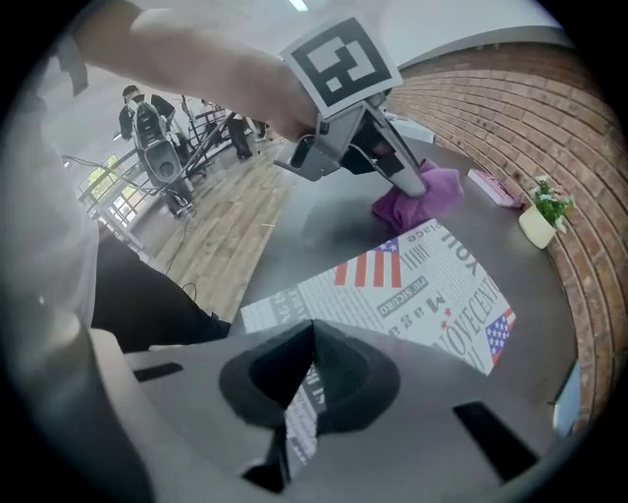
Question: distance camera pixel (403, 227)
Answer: approximately 7 in

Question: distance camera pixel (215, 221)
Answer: approximately 54 in

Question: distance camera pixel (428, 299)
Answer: approximately 4 in

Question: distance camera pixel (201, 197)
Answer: approximately 67 in

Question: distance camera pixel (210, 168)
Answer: approximately 91 in

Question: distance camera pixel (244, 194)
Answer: approximately 64 in

